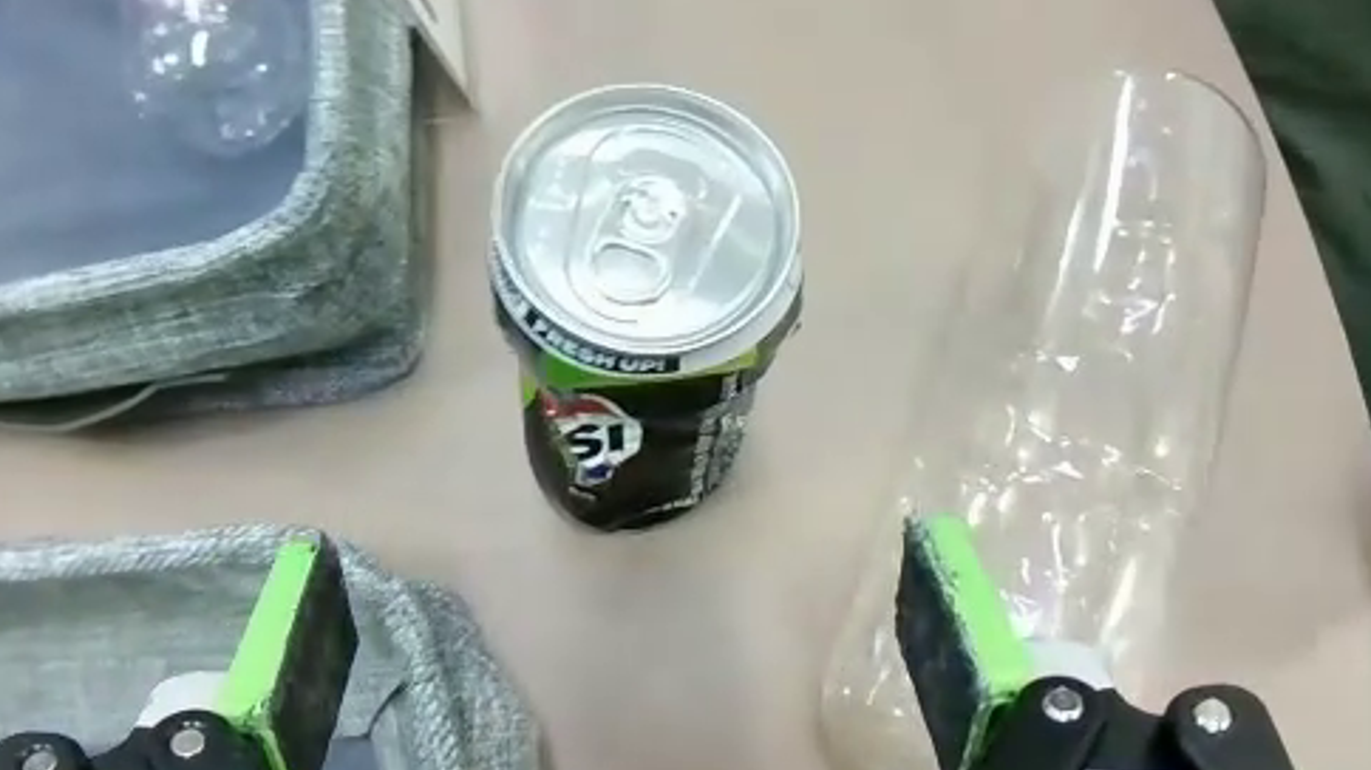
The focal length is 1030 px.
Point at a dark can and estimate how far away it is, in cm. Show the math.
Pixel: (644, 205)
Edge pixels: (497, 308), (797, 308)
Apparent size = 797 - 497 = 300 px
Physical size ≈ 5.1 cm
Depth = focal length · physical size / apparent size = 1030 · 5.1 / 300 = 17.5 cm
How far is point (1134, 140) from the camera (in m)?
0.256
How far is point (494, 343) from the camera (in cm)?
30.2
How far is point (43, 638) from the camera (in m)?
0.251
